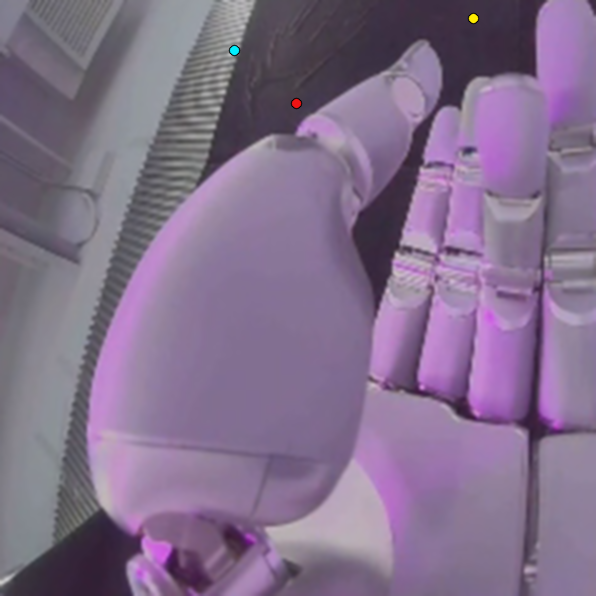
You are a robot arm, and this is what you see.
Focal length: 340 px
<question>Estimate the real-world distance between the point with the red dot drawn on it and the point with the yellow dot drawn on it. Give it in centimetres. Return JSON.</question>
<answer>{"value_cm": 58}</answer>
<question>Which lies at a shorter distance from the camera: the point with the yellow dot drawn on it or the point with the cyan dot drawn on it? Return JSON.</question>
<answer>{"value": "point with the yellow dot drawn on it"}</answer>
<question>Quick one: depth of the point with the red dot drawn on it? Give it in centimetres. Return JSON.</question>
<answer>{"value_cm": 100}</answer>
